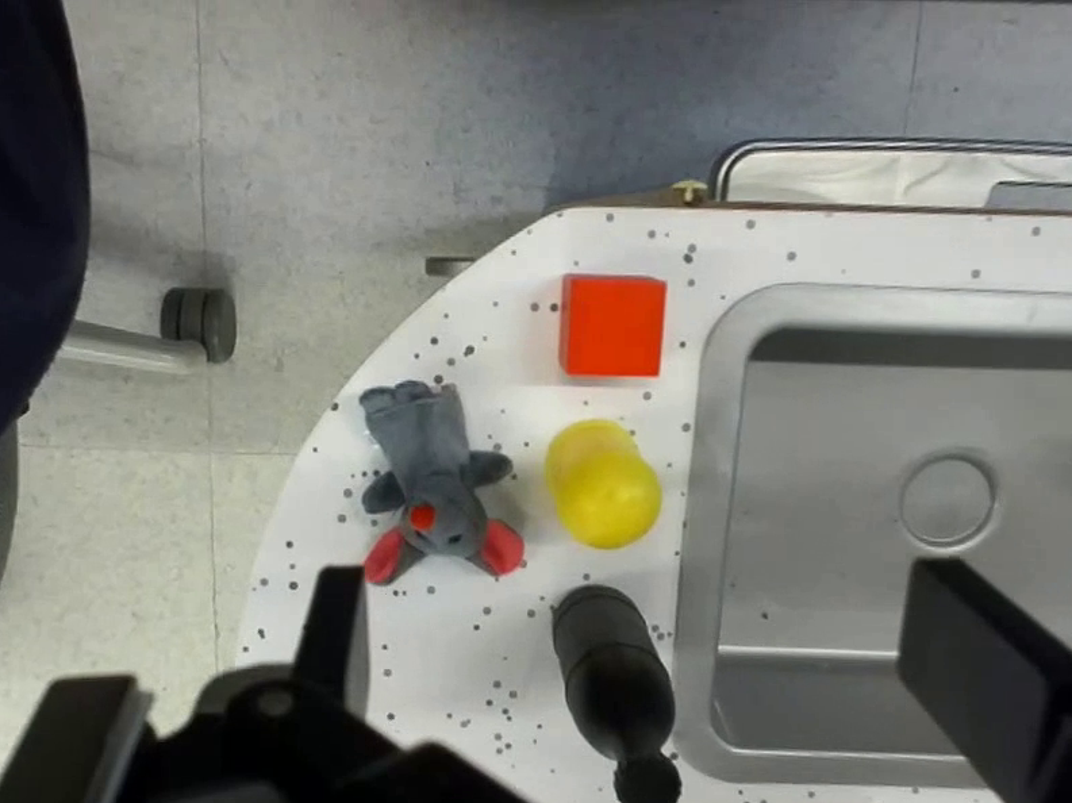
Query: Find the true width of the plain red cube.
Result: 3.1 cm
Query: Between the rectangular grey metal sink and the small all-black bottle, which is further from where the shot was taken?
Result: The rectangular grey metal sink
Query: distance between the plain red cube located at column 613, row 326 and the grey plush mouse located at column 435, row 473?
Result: 7.2 cm
